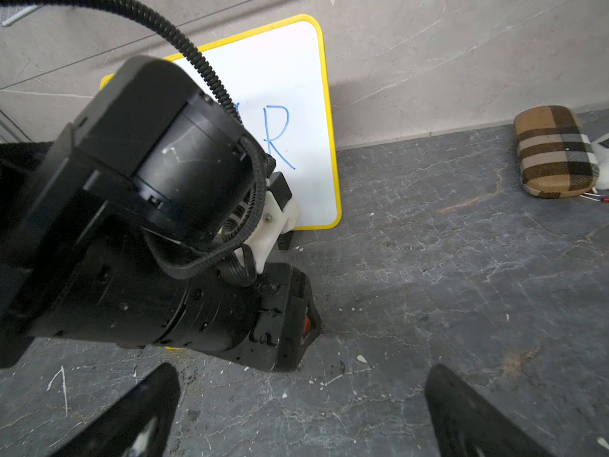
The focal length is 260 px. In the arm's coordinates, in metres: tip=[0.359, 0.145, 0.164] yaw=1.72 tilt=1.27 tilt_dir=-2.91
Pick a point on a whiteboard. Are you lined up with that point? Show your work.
Whiteboard: at (270, 67)
Going straight down, the gripper lands at: (355, 445)
Error right in the image ≈ -0.033 m
Error up in the image ≈ 0.270 m
Image right, in the arm's axes = (cos(yaw), sin(yaw)) = (cos(1.72), sin(1.72)) = (-0.149, 0.989)
Image up, in the arm's axes = (-sin(yaw), cos(yaw)) = (-0.989, -0.149)
Move = error right × image right + error up × image up = -0.033 × (-0.149, 0.989) + 0.270 × (-0.989, -0.149) = (-0.262, -0.073) m
Target = tip + move = (0.359, 0.145) + (-0.262, -0.073) = (0.097, 0.072) m
Distance to move = √((-0.262)² + (-0.073)²) = 0.272 m
Lined up (within 0.02 m)? 0.272 ≥ 0.02, so no
